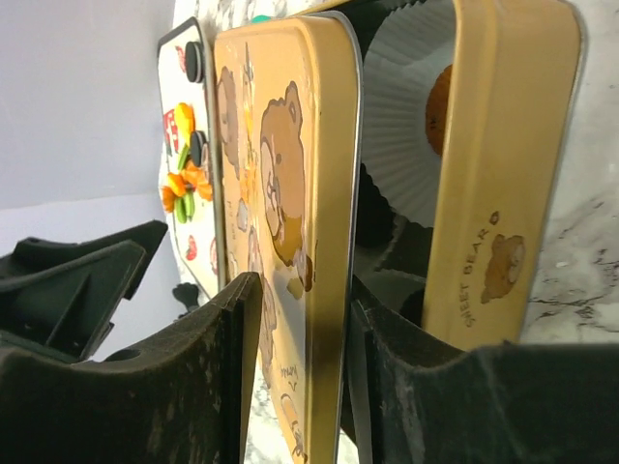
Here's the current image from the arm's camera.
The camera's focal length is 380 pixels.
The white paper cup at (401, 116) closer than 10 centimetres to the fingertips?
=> Yes
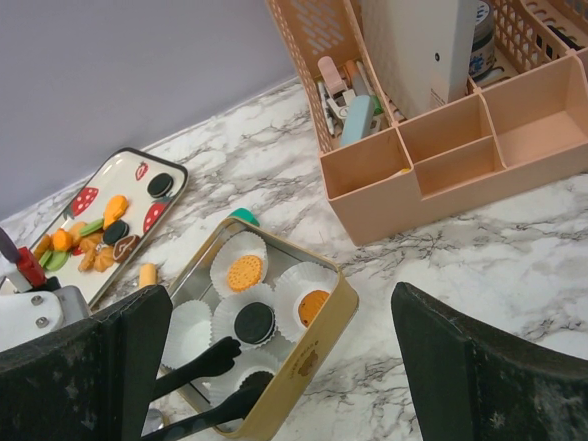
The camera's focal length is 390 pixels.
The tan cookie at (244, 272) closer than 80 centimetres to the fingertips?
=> Yes
